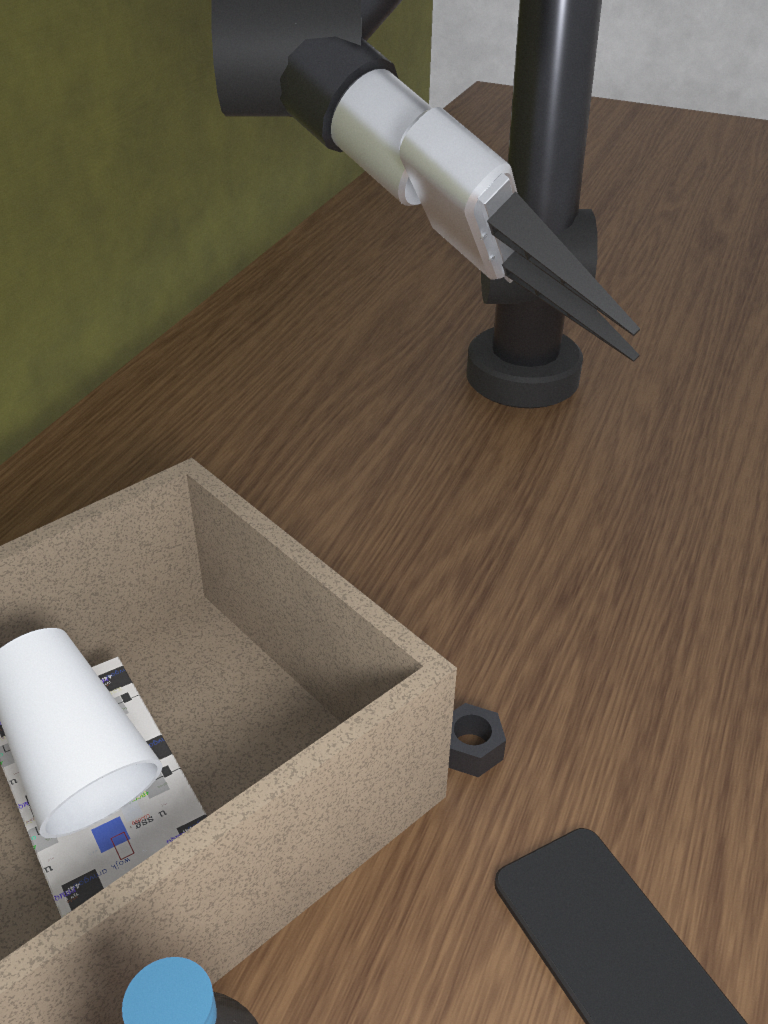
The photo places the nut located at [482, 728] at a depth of 64.5cm.
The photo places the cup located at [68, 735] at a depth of 50.8cm.
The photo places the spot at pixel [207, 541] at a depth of 69.6cm.
